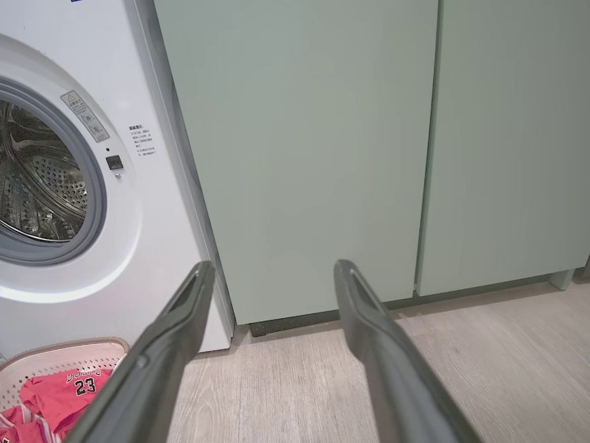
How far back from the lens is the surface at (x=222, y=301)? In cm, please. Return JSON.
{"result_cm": 66.6}

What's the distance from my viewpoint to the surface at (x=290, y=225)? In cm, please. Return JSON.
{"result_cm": 59.5}

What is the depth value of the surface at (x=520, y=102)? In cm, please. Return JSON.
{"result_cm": 56.3}

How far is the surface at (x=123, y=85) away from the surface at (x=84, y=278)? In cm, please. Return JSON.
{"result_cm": 39.4}

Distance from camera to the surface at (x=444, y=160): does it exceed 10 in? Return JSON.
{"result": true}

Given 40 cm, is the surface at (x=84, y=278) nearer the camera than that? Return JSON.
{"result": false}

